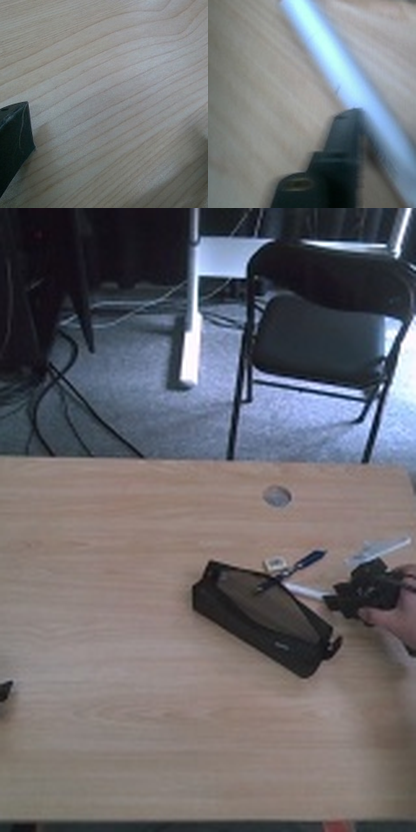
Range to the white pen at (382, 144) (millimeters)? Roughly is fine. 106 mm
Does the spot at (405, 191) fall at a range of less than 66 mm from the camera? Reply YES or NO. NO
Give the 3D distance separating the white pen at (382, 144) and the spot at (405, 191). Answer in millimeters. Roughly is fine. 18 mm
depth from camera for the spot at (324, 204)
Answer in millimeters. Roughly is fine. 65 mm
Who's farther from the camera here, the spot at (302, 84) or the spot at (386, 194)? the spot at (302, 84)
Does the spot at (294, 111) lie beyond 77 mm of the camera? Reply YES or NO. YES
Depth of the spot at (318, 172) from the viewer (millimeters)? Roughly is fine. 71 mm
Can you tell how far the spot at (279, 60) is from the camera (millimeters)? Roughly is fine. 132 mm
